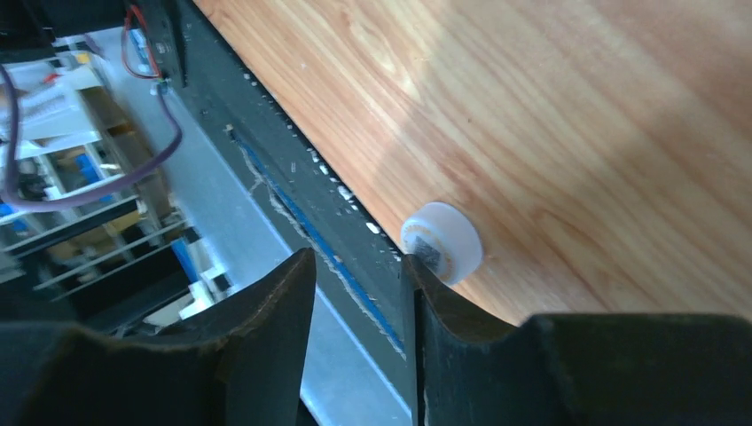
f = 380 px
> Does the white cap appear on the left or right relative to the tool tip?
A) right
B) left
A
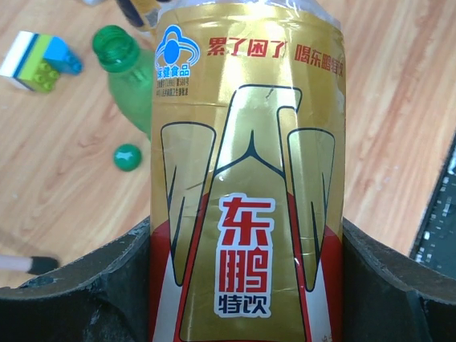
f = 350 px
> Does the green bottle appear on the left or right relative to the tool tip?
A) left
B) right
A
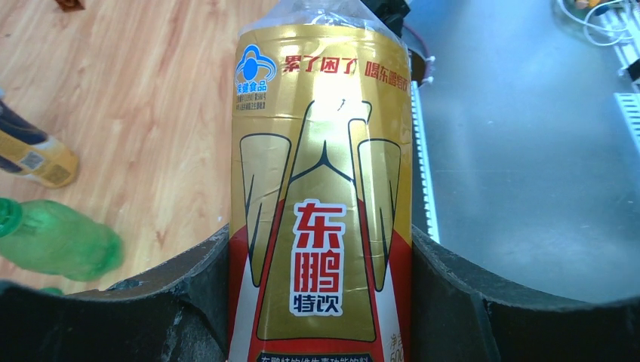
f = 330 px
> Does the green bottle at <54, 241> appear on the left or right relative to the tool tip?
A) left
B) right
A
